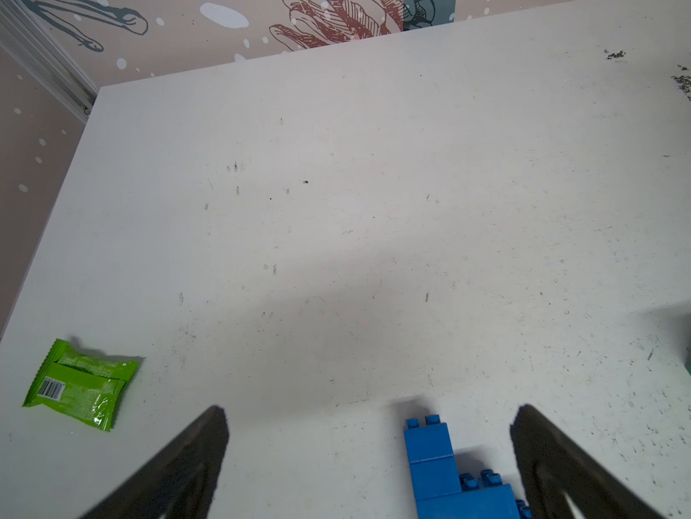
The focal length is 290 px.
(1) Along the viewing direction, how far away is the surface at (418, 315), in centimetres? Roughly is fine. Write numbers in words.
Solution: twenty-seven centimetres
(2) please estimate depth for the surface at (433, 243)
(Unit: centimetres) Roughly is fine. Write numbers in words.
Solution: thirty centimetres
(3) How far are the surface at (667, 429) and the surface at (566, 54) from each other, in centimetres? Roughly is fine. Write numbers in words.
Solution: forty-four centimetres
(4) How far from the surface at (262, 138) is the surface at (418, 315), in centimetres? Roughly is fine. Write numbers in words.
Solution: thirty centimetres
